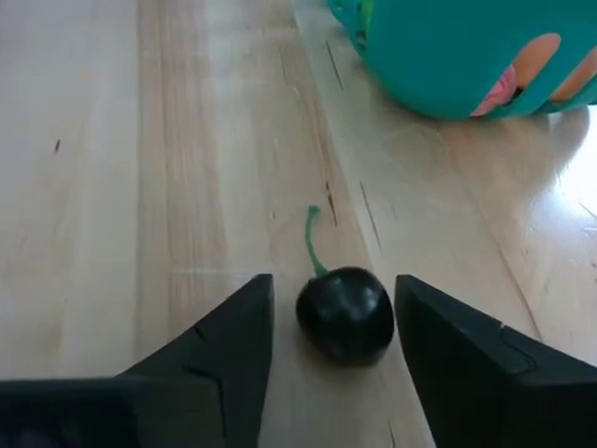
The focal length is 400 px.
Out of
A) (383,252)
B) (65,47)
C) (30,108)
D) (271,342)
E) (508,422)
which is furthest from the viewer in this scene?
(65,47)

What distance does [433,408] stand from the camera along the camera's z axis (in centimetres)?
8.5

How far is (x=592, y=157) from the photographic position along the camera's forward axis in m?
0.17

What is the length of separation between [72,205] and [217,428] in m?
0.10

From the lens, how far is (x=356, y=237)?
0.433ft

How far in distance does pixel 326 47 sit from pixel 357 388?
15.3 cm

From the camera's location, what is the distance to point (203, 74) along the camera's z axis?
0.564ft

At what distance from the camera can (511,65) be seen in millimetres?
137

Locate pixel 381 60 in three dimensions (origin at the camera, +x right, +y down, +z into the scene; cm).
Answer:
(3.2, -6.2, 15.3)

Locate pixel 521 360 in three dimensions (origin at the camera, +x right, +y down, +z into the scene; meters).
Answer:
(0.035, 0.022, 0.063)

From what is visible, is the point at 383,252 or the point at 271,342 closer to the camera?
the point at 271,342

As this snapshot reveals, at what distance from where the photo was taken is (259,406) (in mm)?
83

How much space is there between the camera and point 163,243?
12.4 centimetres

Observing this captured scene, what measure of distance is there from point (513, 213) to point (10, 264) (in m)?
0.16

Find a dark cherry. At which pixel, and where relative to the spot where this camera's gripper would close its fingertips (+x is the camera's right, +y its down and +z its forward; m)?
(345,315), offset (-0.002, 0.004, -0.011)

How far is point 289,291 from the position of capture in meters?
0.12

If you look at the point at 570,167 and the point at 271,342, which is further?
the point at 570,167

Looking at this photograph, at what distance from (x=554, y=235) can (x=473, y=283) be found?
0.04 m
